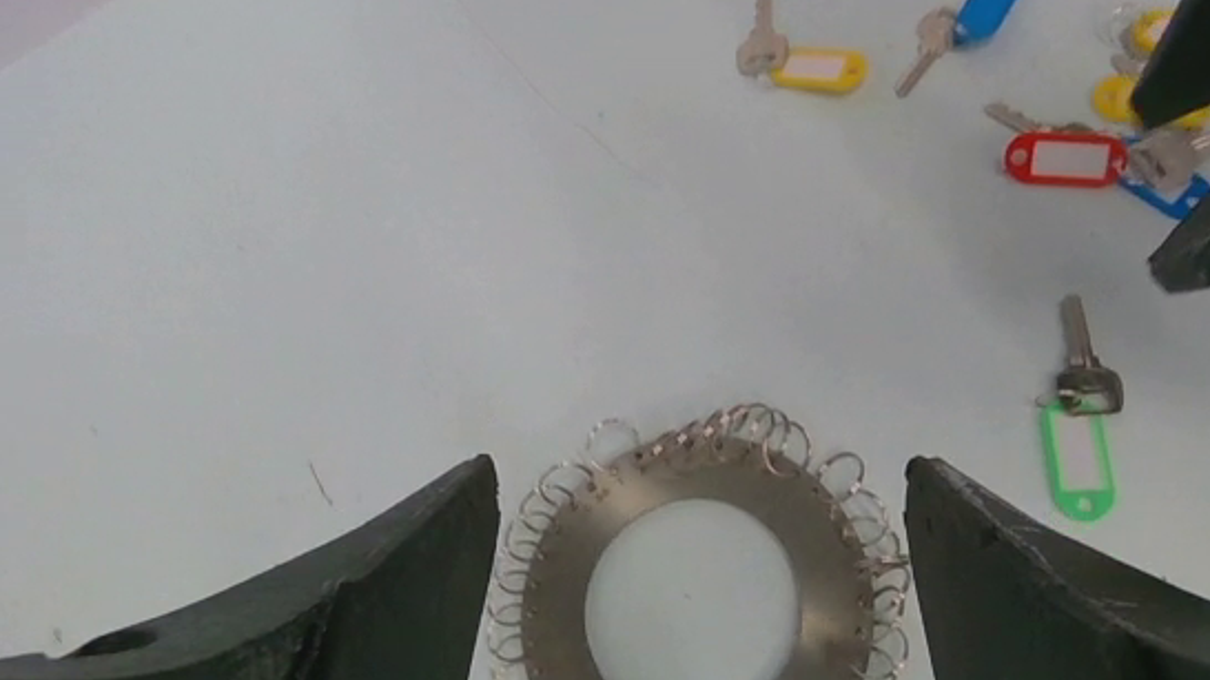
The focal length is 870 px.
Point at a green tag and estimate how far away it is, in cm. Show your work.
Position in the image: (1078, 452)
Opposite edges: (1072, 416), (1087, 522)
Size in pixels = √((1087 - 1072)² + (522 - 416)²) = 107 px
Actual size ≈ 4.1 cm
Distance from the camera = focal length × actual size / size in pixels = 870 × 4.1 / 107 = 33.3 cm
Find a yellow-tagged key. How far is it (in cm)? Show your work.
Position in the image: (812, 69)
Opposite edges: (781, 67), (865, 73)
Size in pixels = √((865 - 781)² + (73 - 67)²) = 84 px
Actual size ≈ 4.0 cm
Distance from the camera = focal length × actual size / size in pixels = 870 × 4.0 / 84 = 41.4 cm
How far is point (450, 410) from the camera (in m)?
0.39
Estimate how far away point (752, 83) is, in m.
0.42
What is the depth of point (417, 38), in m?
0.47
